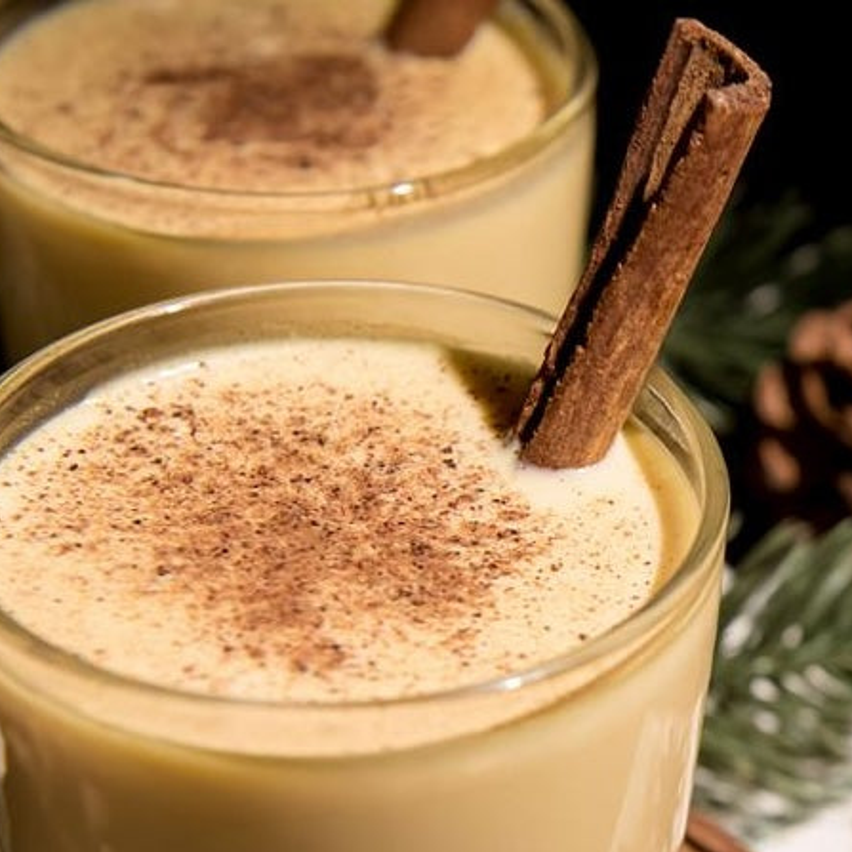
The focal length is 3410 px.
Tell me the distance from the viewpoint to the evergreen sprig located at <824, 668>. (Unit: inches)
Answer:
approximately 17.9 in
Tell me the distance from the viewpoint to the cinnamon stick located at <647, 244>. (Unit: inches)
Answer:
approximately 14.1 in
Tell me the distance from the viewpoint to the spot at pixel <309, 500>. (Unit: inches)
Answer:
approximately 14.0 in
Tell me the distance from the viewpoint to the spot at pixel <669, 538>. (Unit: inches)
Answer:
approximately 13.9 in
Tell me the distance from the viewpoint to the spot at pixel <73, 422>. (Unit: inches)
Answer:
approximately 14.6 in
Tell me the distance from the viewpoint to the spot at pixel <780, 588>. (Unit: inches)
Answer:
approximately 17.9 in
